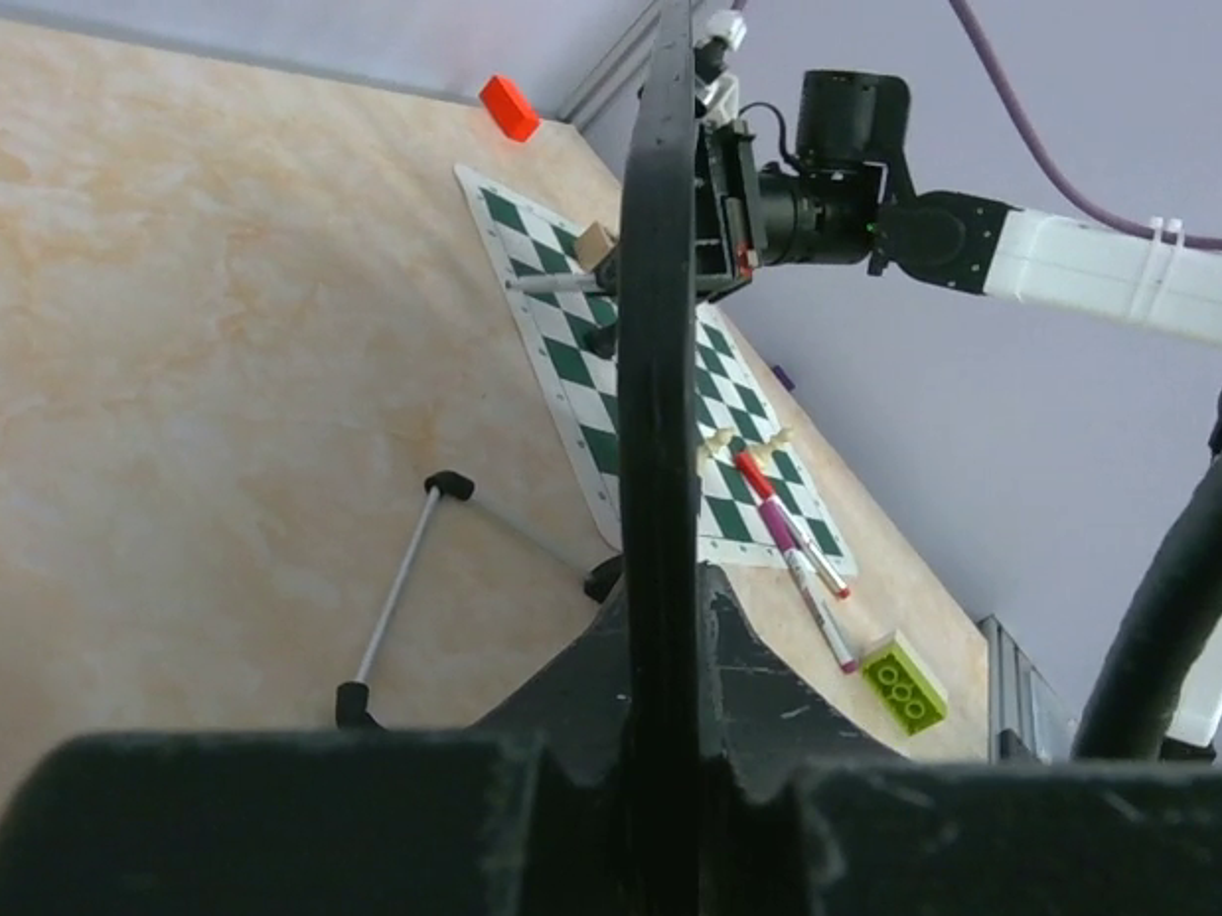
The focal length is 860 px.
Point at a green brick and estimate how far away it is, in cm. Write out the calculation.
Position in the image: (899, 676)
Edges: (875, 649), (935, 722)
Size in the image = sqrt((935 - 875)**2 + (722 - 649)**2) = 94 px
Real size ~ 6.9 cm
Distance = focal length * real size / size in the image = 860 * 6.9 / 94 = 63.1 cm
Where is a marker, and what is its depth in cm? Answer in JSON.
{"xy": [770, 512], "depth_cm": 66.4}
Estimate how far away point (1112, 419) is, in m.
0.870
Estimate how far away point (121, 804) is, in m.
0.033
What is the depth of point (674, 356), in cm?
6.7
